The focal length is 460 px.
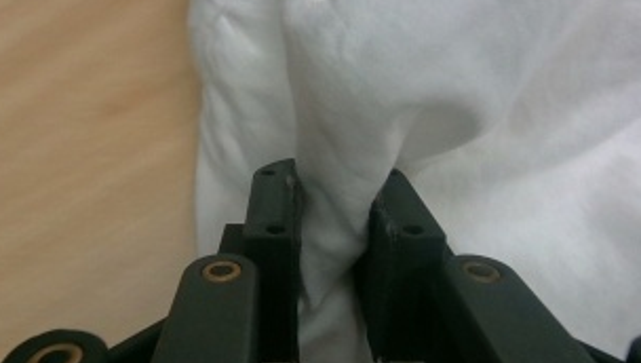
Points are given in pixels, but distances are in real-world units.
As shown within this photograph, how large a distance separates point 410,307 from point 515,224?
2.23 inches

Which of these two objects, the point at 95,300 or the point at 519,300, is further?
the point at 95,300

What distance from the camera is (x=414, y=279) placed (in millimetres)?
81

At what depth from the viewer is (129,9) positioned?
0.565ft

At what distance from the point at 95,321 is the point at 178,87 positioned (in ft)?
0.266

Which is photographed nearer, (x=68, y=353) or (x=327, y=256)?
(x=68, y=353)

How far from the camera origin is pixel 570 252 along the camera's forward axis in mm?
120

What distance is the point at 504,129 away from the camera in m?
0.136

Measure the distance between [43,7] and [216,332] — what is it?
0.179 meters

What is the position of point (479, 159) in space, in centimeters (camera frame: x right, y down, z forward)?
(4.4, -0.6, 13.2)

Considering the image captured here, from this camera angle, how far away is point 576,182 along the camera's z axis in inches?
5.17

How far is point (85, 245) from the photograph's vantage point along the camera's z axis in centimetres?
13.7

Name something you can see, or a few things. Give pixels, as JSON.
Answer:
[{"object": "white garment", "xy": [492, 91]}]

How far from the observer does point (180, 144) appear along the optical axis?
148 millimetres

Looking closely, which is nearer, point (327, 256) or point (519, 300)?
point (519, 300)

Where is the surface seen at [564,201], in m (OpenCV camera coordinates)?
(0.065, 0.005, 0.129)

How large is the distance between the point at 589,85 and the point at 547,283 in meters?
0.064

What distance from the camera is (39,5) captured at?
0.585ft
